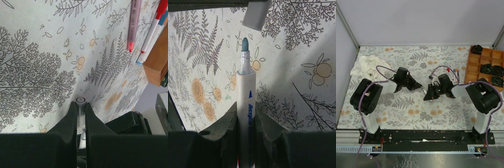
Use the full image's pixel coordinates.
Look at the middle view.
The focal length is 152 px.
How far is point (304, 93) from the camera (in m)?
0.11
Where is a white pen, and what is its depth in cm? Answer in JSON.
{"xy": [246, 84], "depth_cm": 9.1}
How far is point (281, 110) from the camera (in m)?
0.13
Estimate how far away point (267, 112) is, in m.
0.14
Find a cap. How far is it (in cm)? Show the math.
Location: (257, 16)
Edges: (246, 9), (265, 16)
Apparent size = sqrt((265 - 246)^2 + (16 - 9)^2) = 20 px
Real size: about 1.2 cm
Distance = focal length * real size / apparent size = 152 * 1.2 / 20 = 9.1 cm
